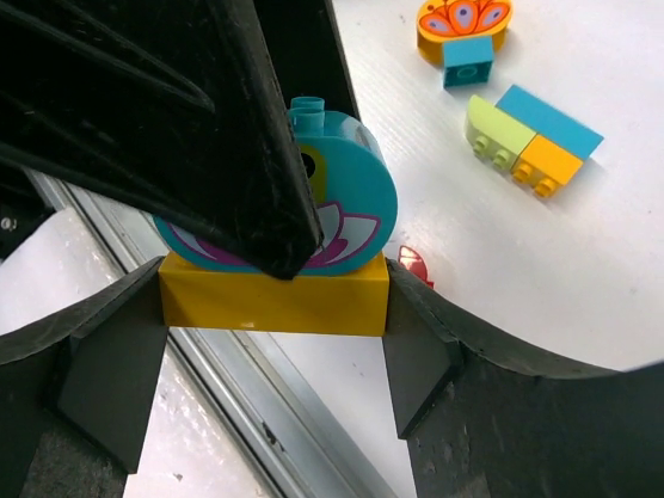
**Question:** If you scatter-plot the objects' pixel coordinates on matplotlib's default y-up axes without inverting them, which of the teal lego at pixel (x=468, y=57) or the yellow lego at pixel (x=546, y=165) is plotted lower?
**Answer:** the teal lego

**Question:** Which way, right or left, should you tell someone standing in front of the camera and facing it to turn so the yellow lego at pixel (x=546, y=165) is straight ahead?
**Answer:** left

